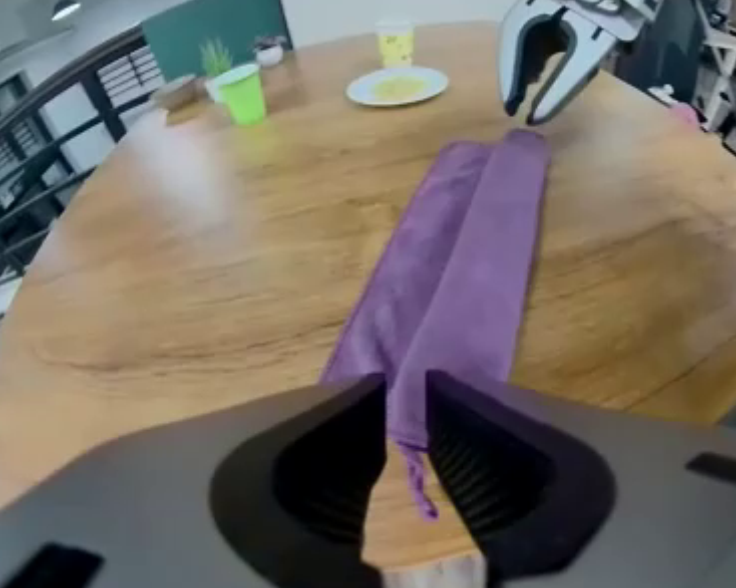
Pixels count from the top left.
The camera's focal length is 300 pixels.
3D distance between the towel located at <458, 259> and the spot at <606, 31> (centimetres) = 22.3
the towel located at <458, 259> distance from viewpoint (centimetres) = 19.7
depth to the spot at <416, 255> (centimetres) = 21.8
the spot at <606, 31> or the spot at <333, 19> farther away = spot at <333, 19>
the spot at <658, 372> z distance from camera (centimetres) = 13.8
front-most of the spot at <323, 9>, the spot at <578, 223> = spot at <578, 223>
